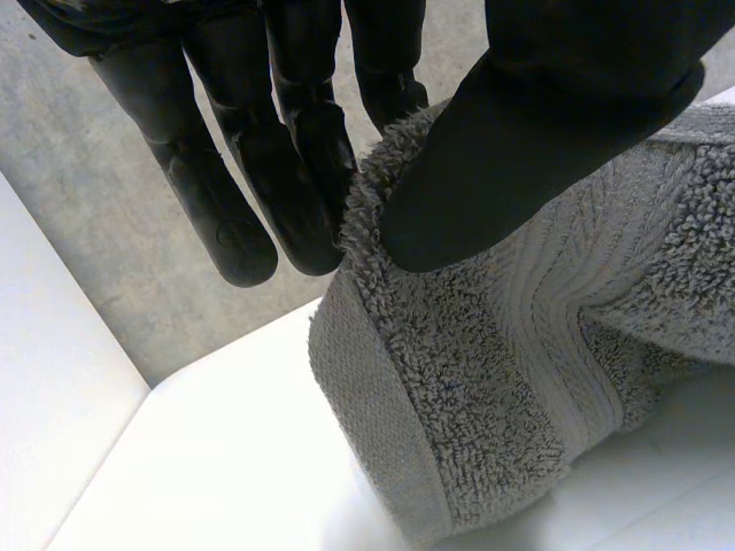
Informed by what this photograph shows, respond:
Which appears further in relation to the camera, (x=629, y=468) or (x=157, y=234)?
(x=157, y=234)

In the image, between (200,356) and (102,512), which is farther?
(200,356)

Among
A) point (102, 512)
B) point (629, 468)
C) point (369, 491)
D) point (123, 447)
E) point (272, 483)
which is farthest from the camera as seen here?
point (123, 447)

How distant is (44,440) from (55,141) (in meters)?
0.371

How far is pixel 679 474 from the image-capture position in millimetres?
197

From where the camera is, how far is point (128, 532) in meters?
0.372

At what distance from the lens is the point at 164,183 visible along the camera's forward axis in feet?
2.053

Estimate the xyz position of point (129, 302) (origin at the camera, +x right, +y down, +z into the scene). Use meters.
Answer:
(-0.347, 0.034, 0.650)

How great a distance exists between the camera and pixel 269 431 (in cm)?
39.6

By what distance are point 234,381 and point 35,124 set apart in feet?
1.373

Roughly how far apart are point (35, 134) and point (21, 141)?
0.019 meters

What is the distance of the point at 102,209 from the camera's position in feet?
2.011

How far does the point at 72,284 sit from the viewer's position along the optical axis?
0.628 m

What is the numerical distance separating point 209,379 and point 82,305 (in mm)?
227

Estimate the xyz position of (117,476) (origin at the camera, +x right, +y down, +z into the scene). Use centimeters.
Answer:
(-26.3, 20.7, 46.8)

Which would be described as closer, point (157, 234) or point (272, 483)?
point (272, 483)

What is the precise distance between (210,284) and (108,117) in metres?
0.259

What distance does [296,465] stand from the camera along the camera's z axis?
33.2 centimetres

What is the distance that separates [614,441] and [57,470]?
544 mm

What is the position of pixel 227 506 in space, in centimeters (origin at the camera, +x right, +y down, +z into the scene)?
(-10.4, 16.9, 33.2)

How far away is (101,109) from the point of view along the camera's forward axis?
585 millimetres

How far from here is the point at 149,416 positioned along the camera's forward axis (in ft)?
1.875

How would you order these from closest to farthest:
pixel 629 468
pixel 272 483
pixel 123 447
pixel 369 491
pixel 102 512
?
pixel 629 468 < pixel 369 491 < pixel 272 483 < pixel 102 512 < pixel 123 447
